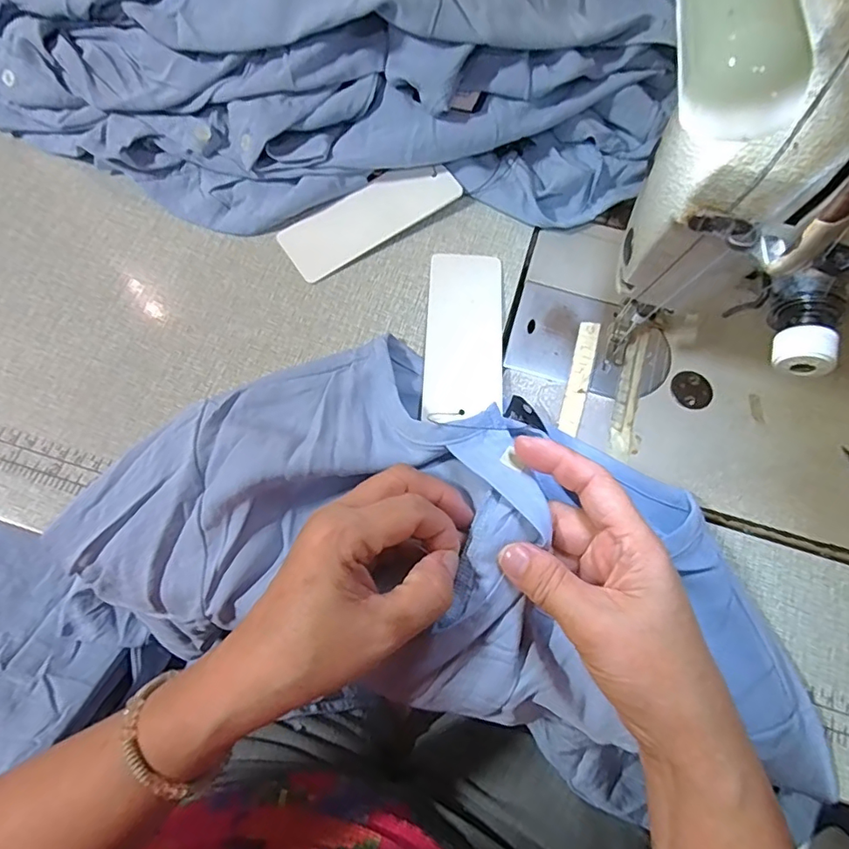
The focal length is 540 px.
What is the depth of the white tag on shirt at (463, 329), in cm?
32.4
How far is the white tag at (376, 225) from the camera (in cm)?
35.0
